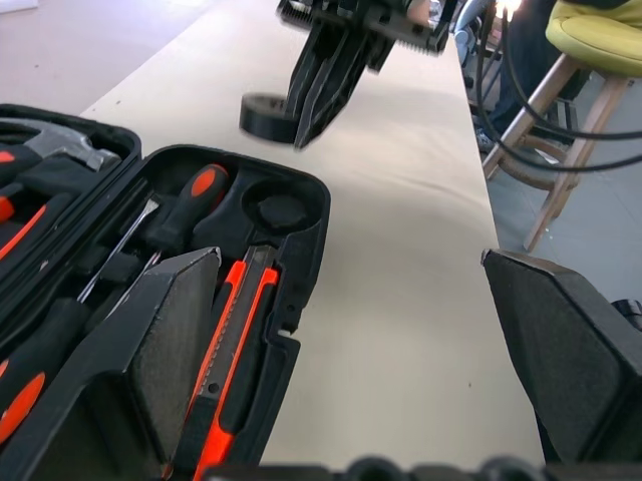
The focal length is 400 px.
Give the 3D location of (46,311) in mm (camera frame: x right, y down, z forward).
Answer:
(-142, 36, 202)

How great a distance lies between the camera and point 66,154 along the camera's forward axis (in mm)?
285

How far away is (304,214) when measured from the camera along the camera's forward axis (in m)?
0.278

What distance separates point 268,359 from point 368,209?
0.484 feet

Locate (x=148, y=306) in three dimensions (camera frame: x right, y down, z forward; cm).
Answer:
(-3.0, 1.1, 6.9)

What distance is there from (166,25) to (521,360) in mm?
512

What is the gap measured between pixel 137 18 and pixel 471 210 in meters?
0.429

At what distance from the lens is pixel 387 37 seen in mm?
216

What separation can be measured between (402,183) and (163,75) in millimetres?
249

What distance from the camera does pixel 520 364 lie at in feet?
0.283

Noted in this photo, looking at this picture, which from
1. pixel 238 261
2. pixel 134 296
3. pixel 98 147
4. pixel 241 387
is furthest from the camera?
pixel 98 147

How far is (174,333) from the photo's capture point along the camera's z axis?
0.072 metres

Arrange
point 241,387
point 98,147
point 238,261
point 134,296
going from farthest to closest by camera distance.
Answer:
point 98,147
point 238,261
point 241,387
point 134,296

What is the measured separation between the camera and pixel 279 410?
0.654 ft

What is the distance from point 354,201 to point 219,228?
0.107 metres

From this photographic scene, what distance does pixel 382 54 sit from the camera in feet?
0.756

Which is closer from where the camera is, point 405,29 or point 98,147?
point 405,29

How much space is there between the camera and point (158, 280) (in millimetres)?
75

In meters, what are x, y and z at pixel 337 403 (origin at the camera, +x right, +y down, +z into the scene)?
(0.009, 0.084, 0.204)

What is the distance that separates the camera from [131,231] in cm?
24.9

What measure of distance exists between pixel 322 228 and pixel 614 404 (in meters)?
0.208

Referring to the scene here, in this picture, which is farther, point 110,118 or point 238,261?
point 110,118
